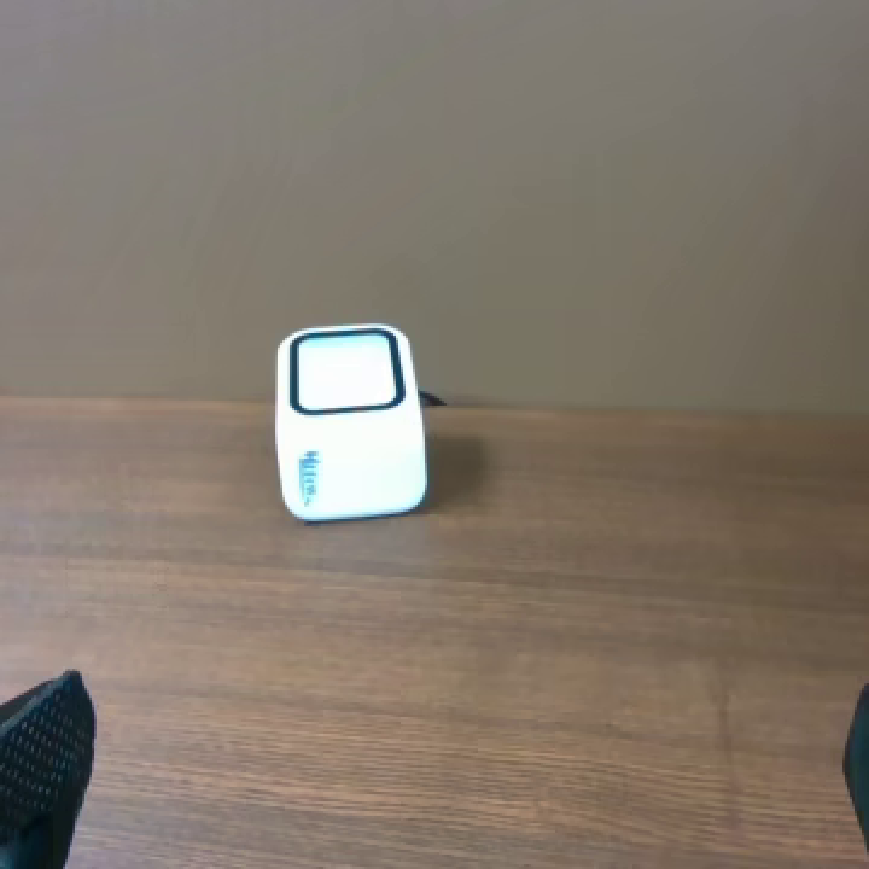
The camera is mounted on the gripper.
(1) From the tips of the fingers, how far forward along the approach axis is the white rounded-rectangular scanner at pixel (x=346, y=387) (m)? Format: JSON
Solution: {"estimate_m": 0.398}
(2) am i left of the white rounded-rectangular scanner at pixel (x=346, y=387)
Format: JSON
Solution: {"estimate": false}
